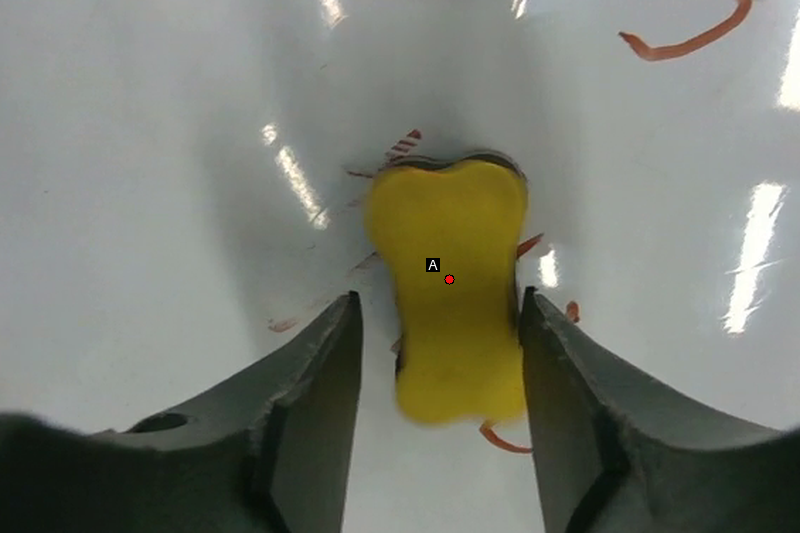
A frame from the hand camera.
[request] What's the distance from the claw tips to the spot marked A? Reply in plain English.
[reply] It's 1.6 cm.
